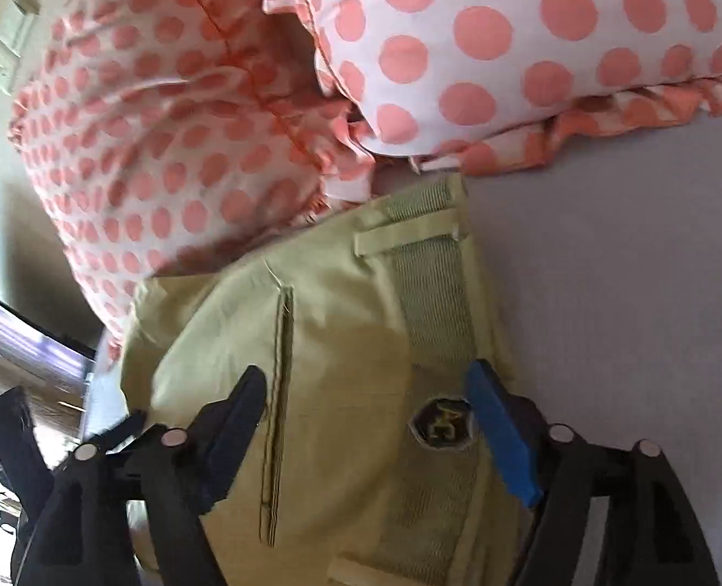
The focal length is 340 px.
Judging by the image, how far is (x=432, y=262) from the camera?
12.7 centimetres

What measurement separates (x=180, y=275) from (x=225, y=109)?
15.7 cm

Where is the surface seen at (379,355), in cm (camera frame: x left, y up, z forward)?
(-0.7, -2.5, 13.3)

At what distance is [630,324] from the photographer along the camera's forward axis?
95 millimetres

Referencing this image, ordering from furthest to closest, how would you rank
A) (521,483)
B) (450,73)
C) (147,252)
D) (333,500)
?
(147,252) → (450,73) → (333,500) → (521,483)

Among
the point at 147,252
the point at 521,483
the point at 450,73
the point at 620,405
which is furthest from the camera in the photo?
the point at 147,252

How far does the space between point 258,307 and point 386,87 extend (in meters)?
0.141

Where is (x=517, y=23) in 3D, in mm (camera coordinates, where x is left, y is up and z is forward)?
(-69, 119, 100)

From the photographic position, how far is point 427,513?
94 mm

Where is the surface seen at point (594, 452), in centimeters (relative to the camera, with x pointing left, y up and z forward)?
(-5.9, -4.1, 6.3)

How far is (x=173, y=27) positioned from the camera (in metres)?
0.187

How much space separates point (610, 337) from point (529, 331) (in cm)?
3.4

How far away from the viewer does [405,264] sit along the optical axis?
13.5cm

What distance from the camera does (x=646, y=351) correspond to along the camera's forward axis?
3.45 inches

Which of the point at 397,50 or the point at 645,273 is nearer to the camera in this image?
the point at 645,273

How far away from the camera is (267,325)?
177 millimetres

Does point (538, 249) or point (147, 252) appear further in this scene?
point (147, 252)

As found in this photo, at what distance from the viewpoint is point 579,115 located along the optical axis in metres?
0.133

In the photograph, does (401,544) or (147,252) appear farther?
(147,252)

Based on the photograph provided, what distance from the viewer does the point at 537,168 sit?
0.149 meters

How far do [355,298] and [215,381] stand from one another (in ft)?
0.363

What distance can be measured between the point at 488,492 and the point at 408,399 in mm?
46

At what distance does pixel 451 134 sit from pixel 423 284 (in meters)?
0.092
